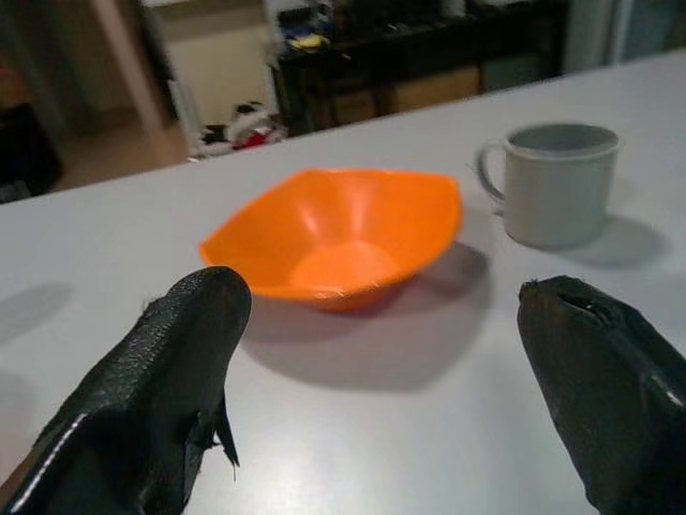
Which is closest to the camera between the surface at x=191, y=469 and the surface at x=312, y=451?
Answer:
That's the surface at x=191, y=469.
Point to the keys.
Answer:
No keys in view, so I can't say.
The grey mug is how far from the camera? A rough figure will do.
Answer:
Approximately 13 inches.
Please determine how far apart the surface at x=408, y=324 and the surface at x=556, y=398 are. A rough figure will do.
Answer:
Looks like 9 inches.
